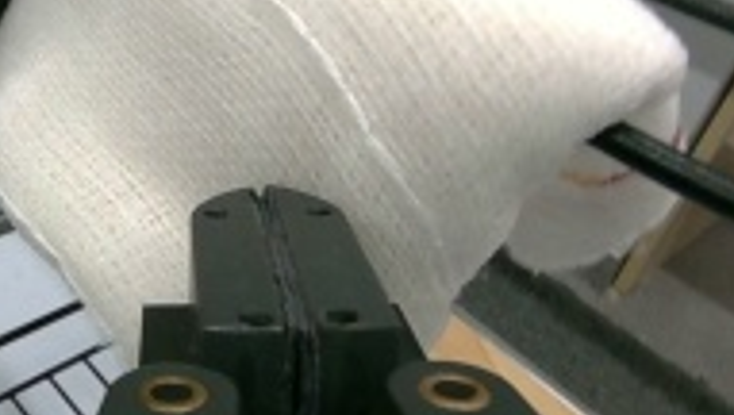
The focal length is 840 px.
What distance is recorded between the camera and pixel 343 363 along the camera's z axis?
0.079 meters

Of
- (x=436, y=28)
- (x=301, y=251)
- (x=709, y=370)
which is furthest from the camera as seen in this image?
(x=709, y=370)

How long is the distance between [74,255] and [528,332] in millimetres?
1314

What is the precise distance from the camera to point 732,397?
1.402 metres

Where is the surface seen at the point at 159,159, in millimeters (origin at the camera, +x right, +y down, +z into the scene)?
(-35, -8, 137)

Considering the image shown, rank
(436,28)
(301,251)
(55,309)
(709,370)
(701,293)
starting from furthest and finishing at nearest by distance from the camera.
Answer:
(701,293) → (709,370) → (55,309) → (436,28) → (301,251)

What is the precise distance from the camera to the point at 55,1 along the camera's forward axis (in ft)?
0.460

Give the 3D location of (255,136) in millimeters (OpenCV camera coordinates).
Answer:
(-18, -11, 133)

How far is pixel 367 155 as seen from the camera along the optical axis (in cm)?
13.0

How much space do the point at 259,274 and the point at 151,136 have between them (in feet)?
0.191

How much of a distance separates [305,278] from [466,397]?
0.022m

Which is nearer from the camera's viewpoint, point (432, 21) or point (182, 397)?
point (182, 397)

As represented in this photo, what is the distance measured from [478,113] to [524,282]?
1.391 metres

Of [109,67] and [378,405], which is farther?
[109,67]

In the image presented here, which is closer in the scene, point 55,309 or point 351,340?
point 351,340

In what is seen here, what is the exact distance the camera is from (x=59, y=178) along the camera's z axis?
0.451 feet

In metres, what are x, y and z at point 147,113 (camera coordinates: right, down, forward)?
(-0.037, -0.016, 0.136)

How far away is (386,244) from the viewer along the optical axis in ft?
0.445

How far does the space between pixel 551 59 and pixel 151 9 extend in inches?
2.43

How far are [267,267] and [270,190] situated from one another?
40 mm

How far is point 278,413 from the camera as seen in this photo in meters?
0.078

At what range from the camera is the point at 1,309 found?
1.257ft

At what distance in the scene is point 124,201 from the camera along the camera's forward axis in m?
0.137
